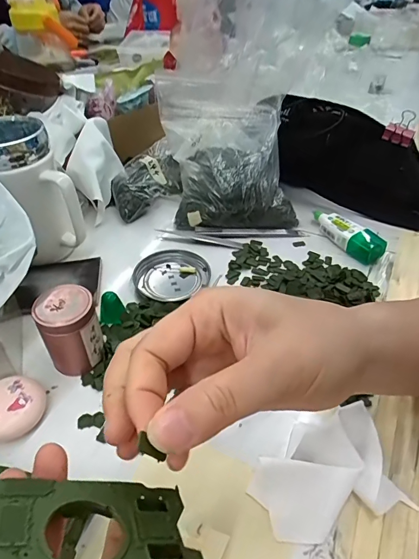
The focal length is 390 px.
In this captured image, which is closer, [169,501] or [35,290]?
[169,501]

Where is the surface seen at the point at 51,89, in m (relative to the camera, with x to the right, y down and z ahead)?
(-0.206, -0.247, 0.511)

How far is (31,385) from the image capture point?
29.9 cm

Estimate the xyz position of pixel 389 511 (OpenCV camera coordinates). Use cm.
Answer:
(11.5, 14.8, 25.1)

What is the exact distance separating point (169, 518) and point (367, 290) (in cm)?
31.4

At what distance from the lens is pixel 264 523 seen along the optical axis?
0.25 metres

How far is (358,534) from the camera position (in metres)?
0.24

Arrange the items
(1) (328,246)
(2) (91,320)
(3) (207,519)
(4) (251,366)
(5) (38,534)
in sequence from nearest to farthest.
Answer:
1. (5) (38,534)
2. (4) (251,366)
3. (3) (207,519)
4. (2) (91,320)
5. (1) (328,246)

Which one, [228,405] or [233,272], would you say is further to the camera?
[233,272]

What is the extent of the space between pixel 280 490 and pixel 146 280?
9.32 inches

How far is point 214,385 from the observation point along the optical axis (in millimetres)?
150

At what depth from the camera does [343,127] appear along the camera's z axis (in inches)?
18.36

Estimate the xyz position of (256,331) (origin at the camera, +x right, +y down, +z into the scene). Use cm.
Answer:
(2.1, 2.3, 17.2)

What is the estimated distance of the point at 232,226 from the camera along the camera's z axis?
0.47 m

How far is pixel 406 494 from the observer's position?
258mm

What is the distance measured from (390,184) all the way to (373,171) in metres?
0.03

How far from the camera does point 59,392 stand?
319mm

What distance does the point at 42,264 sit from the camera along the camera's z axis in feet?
1.40

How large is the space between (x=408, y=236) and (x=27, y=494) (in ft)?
1.54

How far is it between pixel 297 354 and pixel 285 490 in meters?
0.15

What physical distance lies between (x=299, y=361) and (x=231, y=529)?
15.5 centimetres

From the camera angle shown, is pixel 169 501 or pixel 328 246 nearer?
pixel 169 501

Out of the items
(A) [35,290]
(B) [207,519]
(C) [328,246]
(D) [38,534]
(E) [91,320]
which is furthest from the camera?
(C) [328,246]
